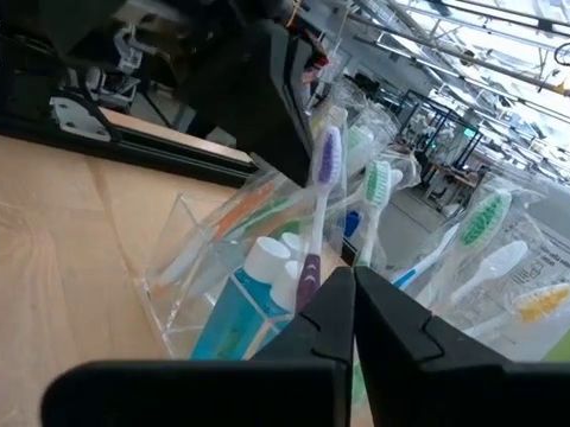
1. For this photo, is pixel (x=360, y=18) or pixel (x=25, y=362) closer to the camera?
Pixel (x=25, y=362).
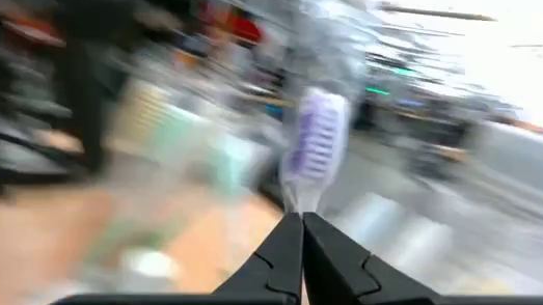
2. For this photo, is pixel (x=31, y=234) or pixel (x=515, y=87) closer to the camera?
Pixel (x=31, y=234).
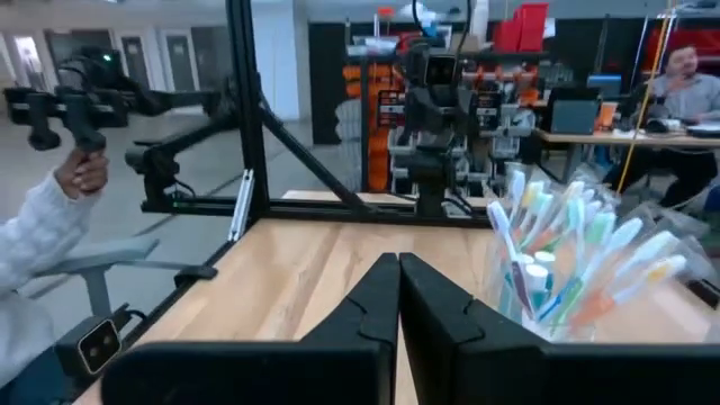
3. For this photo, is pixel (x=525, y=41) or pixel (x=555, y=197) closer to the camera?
Pixel (x=555, y=197).
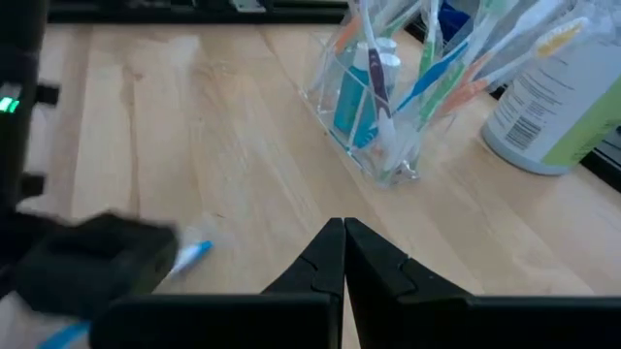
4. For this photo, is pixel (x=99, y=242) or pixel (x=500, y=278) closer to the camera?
Pixel (x=99, y=242).
